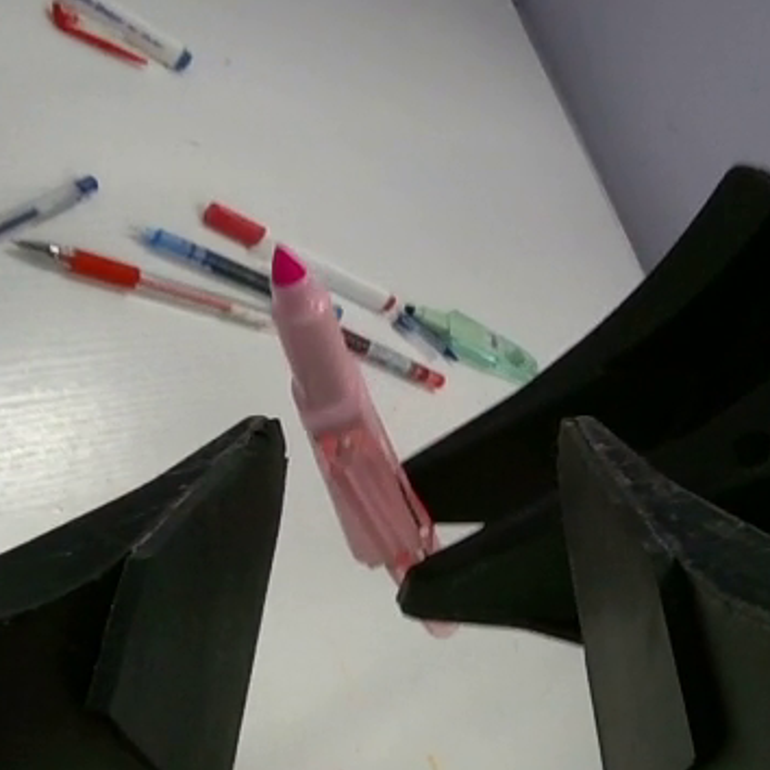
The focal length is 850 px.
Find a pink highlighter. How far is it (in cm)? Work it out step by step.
Pixel: (386, 523)
Edge pixels: (307, 428), (371, 399)
Apparent size = √((371 − 307)² + (428 − 399)²) = 70 px
Actual size ≈ 1.3 cm
Distance from the camera = focal length × actual size / apparent size = 850 × 1.3 / 70 = 15.8 cm
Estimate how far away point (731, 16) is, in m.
0.777
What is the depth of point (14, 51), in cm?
38.9
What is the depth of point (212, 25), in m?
0.498
